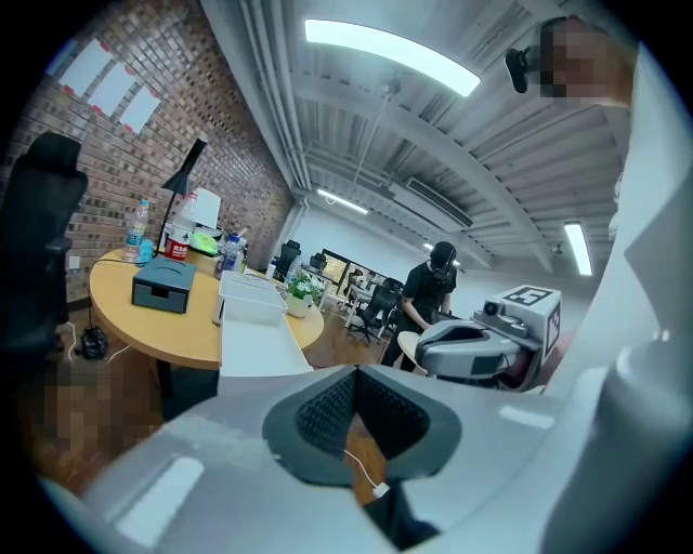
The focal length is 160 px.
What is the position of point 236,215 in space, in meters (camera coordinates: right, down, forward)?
(-1.621, -0.894, 1.980)

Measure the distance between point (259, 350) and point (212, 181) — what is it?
2028 millimetres

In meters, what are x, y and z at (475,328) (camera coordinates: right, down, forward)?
(0.146, 0.059, 0.158)

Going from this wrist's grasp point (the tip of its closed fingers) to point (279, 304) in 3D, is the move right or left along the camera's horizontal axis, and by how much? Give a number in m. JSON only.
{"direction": "left", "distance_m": 0.233}

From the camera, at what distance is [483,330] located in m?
0.154

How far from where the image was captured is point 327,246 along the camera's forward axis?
12.326ft

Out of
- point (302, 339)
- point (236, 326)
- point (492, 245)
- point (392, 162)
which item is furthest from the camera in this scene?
point (492, 245)

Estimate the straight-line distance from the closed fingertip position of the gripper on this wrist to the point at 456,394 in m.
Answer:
0.066

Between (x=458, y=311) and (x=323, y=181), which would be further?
(x=458, y=311)

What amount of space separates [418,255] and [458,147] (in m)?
2.821

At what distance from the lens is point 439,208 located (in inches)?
95.71

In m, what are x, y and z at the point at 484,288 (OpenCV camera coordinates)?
(3.667, 0.280, 3.713)

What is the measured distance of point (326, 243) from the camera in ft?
12.304

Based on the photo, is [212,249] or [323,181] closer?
[212,249]

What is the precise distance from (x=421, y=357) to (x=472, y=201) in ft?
10.499

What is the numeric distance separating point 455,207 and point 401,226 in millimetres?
1553

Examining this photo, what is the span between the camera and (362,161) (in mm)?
2184

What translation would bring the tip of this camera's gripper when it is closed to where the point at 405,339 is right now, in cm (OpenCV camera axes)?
(31.9, 30.8, 79.2)

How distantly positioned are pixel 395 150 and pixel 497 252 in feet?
11.681

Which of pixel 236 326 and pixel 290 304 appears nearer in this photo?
pixel 236 326

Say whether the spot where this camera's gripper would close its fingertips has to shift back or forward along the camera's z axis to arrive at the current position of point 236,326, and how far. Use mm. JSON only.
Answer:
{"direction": "forward", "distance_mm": 252}

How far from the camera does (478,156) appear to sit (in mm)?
1406

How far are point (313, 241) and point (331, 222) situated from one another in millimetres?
635

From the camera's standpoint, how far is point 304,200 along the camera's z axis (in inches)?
137.54

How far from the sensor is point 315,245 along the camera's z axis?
3730 millimetres

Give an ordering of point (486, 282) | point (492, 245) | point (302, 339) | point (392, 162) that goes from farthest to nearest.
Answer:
point (486, 282) → point (492, 245) → point (392, 162) → point (302, 339)

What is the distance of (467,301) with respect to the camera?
4.020 m
